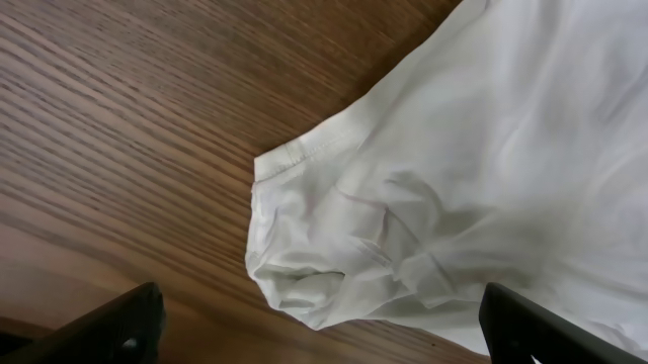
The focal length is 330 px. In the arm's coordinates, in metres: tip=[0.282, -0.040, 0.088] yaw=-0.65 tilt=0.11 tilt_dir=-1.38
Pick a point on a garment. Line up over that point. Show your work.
Garment: at (464, 185)
Where the gripper would land: (309, 152)
Offset right in the image: about 0.090 m
Offset up in the image: about -0.019 m
Image right, in the arm's axes = (cos(yaw), sin(yaw)) = (cos(-0.65), sin(-0.65)) = (0.796, -0.605)
Image up, in the arm's axes = (-sin(yaw), cos(yaw)) = (0.605, 0.796)
Move = offset right * image right + offset up * image up = 0.090 * (0.796, -0.605) + (-0.019) * (0.605, 0.796) = (0.060, -0.070) m
Goal = tip + move = (0.282, -0.040) + (0.060, -0.070) = (0.342, -0.110) m
Length of the move = sqrt(0.060^2 + (-0.070)^2) = 0.092 m
Lined up before moving (within 0.02 m)? 0.092 >= 0.02, so no
